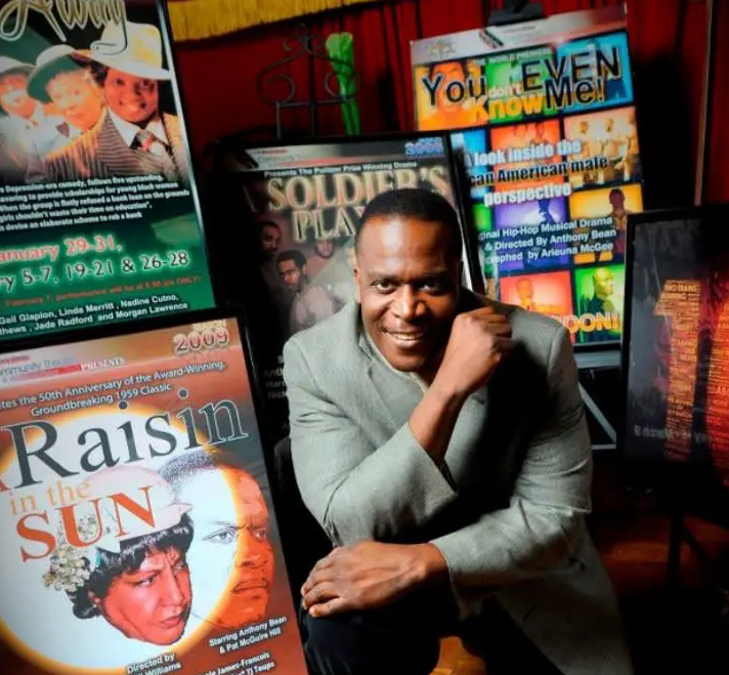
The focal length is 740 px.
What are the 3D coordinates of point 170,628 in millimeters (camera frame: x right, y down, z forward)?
(-392, 587, 1488)

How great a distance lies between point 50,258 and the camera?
1.74m

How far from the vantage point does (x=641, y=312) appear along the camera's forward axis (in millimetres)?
1869

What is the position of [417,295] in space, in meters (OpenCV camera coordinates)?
(0.10, -0.08, 1.36)

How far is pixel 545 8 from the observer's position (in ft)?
9.50

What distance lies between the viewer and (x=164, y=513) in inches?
59.0

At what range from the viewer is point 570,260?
8.14 feet

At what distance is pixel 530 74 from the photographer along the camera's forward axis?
250 cm

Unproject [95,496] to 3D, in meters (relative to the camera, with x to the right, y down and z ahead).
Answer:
(-0.52, 0.31, 1.45)

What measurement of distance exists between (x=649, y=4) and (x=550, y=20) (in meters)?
0.54

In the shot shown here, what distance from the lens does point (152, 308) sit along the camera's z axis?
1.85m

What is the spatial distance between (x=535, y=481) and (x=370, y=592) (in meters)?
0.36

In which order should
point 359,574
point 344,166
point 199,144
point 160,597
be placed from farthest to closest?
point 199,144 → point 344,166 → point 160,597 → point 359,574

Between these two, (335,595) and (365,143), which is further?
(365,143)

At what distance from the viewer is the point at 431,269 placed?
134 centimetres

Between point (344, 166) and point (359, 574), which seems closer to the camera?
point (359, 574)

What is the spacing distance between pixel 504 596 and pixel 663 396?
2.36 feet

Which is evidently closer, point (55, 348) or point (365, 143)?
point (55, 348)

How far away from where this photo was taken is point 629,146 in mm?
2436

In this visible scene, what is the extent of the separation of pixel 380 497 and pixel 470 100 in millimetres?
1717

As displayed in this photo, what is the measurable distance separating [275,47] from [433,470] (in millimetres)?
2616

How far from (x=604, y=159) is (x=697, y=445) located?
3.60 feet

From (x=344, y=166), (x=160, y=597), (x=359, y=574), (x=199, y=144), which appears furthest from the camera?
(x=199, y=144)
